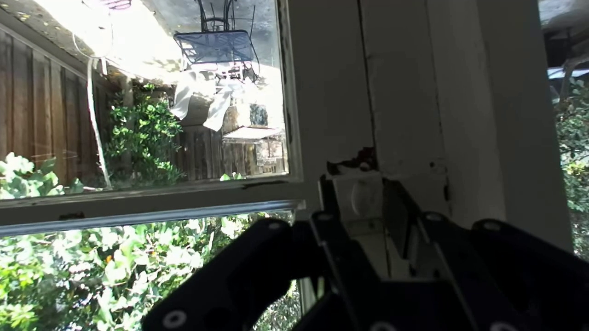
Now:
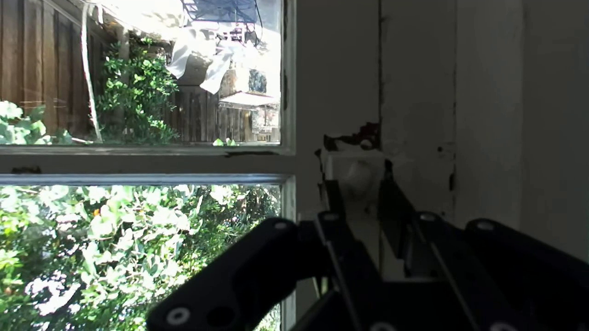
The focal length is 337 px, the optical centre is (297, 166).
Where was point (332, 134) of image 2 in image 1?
[334, 160]
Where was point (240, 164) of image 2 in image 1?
[255, 194]
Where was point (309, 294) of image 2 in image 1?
hidden
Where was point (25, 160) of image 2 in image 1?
[69, 207]
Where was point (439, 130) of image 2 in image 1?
[429, 147]
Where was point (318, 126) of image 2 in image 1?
[321, 154]
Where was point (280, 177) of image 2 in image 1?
[292, 202]
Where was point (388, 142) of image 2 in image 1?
[384, 162]
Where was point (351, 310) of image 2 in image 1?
on the gripper
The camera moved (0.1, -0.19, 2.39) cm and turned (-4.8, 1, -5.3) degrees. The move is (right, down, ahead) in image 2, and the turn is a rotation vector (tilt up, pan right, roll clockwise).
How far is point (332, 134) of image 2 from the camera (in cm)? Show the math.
Match in image 1: (334, 160)
Lens distortion: small
With the camera's turn undone = (334, 160) rotated by (4.8, -1, 5.3) degrees = (330, 135)
Parallax in x = 330 - 332 = -2 px, too small to triangulate
Estimated depth ≈ 19.0 cm
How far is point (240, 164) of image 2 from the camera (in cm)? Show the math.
Match in image 1: (255, 194)
Lens distortion: small
With the camera's turn undone = (255, 194) rotated by (4.8, -1, 5.3) degrees = (248, 162)
Parallax in x = 248 - 240 = 8 px, too small to triangulate
Estimated depth ≈ 18.6 cm
